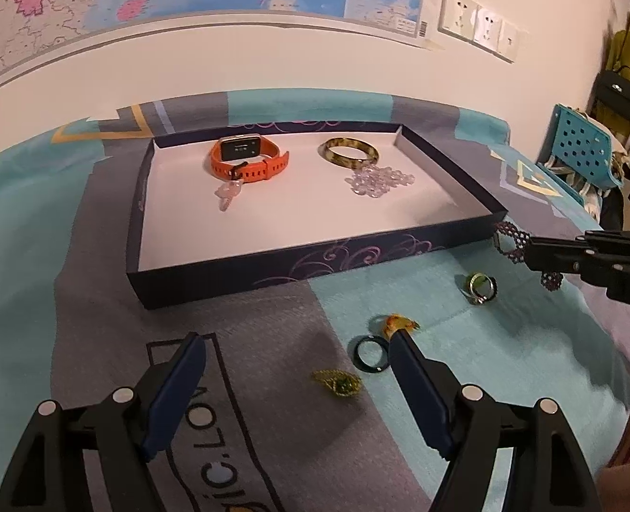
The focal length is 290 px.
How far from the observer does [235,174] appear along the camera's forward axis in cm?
23.4

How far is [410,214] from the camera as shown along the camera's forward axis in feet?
0.806

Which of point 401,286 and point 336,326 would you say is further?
point 401,286

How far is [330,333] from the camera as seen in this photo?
0.518 ft

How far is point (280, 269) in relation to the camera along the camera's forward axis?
165 mm

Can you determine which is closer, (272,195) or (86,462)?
(86,462)

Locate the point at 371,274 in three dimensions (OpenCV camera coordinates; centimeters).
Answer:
(3.8, 1.2, 19.3)

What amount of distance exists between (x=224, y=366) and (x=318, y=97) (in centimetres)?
36.2

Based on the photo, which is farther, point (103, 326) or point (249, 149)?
point (249, 149)

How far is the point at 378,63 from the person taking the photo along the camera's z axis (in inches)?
14.61

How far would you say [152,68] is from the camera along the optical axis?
26.2 cm

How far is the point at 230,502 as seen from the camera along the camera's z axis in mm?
87

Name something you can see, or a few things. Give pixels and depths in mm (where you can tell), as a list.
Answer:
- small pink charm (228,194): 226 mm
- orange watch (249,163)
- teal perforated basket (580,146)
- dark box tray (218,284): 155 mm
- metal ring (480,287)
- clear bead string (378,179)

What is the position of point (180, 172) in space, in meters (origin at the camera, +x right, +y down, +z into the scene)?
(-0.126, -0.080, 0.249)

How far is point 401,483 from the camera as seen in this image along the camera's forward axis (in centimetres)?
10.2

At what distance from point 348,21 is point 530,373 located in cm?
44.6

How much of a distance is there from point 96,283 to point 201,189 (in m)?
0.120

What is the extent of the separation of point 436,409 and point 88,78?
17.05 inches
